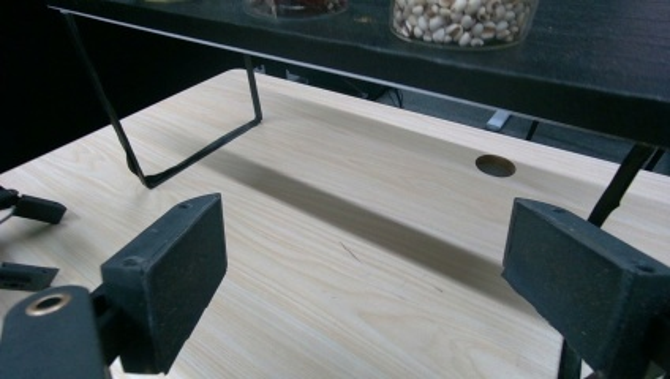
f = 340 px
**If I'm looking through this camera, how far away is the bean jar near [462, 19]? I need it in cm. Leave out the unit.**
13.9

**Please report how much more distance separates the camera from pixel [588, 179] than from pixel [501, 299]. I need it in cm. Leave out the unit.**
12.6

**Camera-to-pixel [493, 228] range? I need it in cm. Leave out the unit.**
36.0

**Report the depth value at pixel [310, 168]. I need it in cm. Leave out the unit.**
44.7

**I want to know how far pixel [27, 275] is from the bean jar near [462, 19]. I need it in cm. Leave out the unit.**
37.7

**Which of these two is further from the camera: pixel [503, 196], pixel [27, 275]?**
pixel [503, 196]

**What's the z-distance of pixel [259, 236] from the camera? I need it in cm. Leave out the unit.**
35.7

